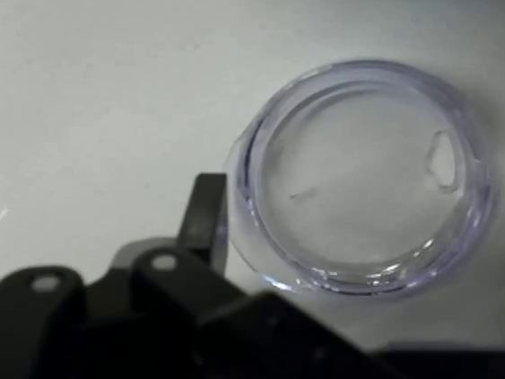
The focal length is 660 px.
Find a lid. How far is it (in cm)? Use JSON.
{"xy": [406, 197], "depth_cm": 20.7}
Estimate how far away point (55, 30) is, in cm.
19.7
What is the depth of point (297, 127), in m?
0.202
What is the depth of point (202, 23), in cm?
19.5
